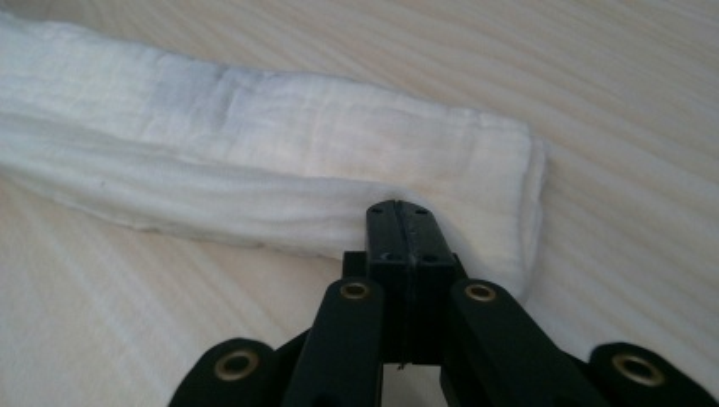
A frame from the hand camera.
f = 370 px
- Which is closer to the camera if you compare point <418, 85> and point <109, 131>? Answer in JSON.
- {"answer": "point <109, 131>"}
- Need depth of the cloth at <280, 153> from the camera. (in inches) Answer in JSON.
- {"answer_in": 4.6}
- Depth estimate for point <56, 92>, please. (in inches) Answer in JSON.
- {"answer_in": 5.4}
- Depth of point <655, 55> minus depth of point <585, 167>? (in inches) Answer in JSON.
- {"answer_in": 0.8}
